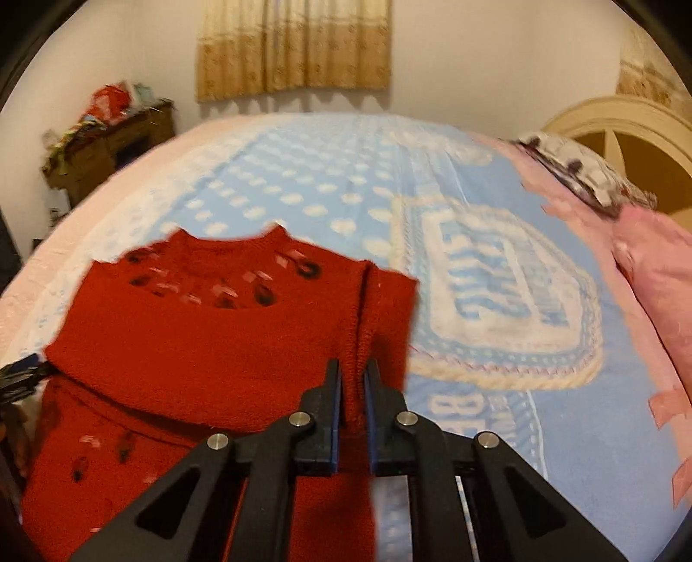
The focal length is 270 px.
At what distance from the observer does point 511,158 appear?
0.662 m

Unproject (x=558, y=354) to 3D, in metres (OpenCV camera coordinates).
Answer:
(0.209, 0.057, 0.200)

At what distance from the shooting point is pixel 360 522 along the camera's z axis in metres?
0.110

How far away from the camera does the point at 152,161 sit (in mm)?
605

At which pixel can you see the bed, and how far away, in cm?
(346,182), 40.7 cm

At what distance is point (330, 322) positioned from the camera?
0.659 feet

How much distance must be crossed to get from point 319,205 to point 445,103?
1.839 metres

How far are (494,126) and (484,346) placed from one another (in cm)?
208.6

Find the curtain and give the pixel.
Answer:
(294, 47)

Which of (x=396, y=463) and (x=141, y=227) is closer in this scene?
(x=396, y=463)

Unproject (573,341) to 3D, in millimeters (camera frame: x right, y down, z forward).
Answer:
(244, 48, 208)

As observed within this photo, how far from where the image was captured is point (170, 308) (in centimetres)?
21.3

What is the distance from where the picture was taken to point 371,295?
8.44 inches

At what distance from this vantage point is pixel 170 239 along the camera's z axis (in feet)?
0.933

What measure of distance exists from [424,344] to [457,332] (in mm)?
36

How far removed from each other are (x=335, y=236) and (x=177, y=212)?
0.931 ft

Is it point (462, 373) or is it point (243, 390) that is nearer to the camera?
point (243, 390)

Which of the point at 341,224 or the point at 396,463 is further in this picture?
the point at 341,224

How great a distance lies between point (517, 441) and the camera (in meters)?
0.146
